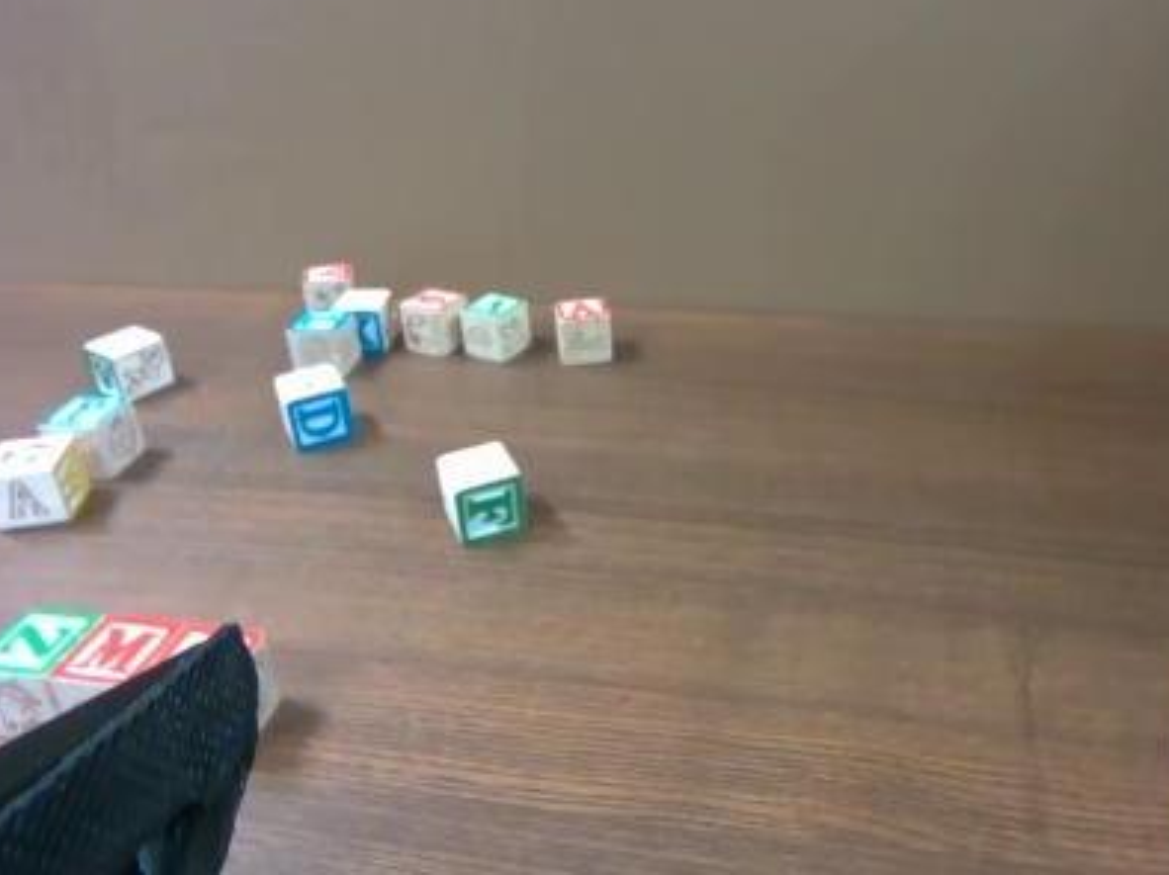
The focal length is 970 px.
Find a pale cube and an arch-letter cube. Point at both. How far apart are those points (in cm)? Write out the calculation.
Pale cube: at (34, 473), depth ≈ 41.6 cm
Arch-letter cube: at (482, 487), depth ≈ 40.8 cm
Gap in the image plane ≈ 19.8 cm
Depth gap = 41.6 − 40.8 = 0.8 cm
Straight-line distance = √(gap in the image plane² + depth gap²) = √(19.8² + 0.8²) = 19.8 cm
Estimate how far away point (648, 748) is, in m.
0.318
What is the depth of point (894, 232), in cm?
60.8
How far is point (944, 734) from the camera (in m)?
0.323
